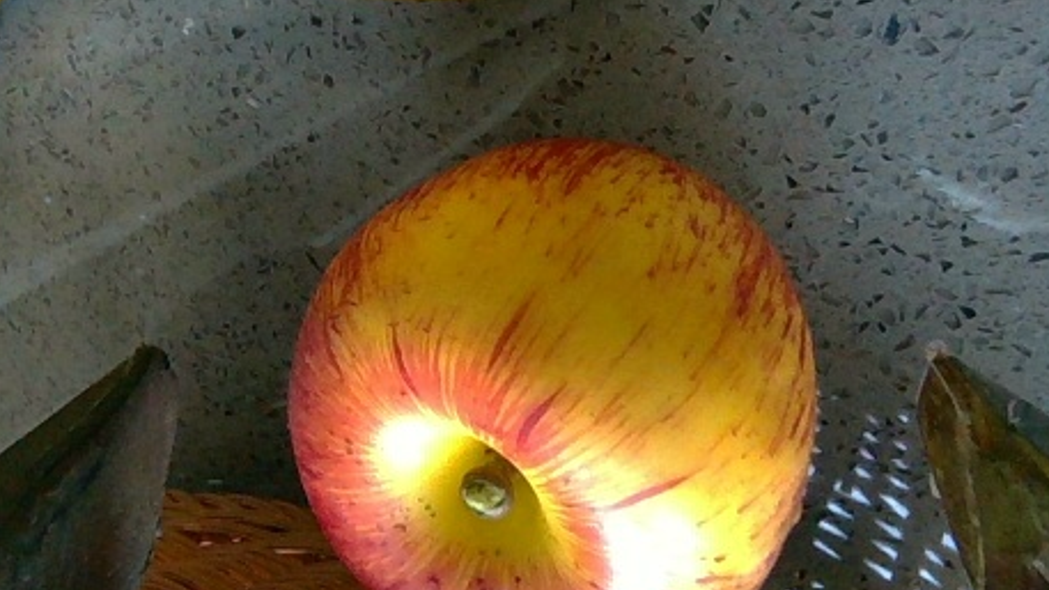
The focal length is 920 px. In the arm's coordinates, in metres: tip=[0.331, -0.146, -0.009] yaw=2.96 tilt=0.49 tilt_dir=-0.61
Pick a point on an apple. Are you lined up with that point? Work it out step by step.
Apple: pixel (552, 386)
Spot straight below the gripper: (535, 378)
Offset right in the picture ≈ 0.002 m
Offset up in the picture ≈ -0.001 m
Picture right, in the arm's axes = (cos(yaw), sin(yaw)) = (cos(2.96), sin(2.96)) = (-0.984, 0.181)
Picture up, in the arm's axes = (-sin(yaw), cos(yaw)) = (-0.181, -0.984)
Move = offset right × picture right + offset up × picture up = 0.002 × (-0.984, 0.181) + (-0.001) × (-0.181, -0.984) = (-0.002, 0.001) m
New position = tip + move = (0.331, -0.146) + (-0.002, 0.001) = (0.329, -0.145) m
Distance to move = √((-0.002)² + 0.001²) = 0.002 m
Lined up (within 0.02 m)? 0.002 < 0.02, so yes
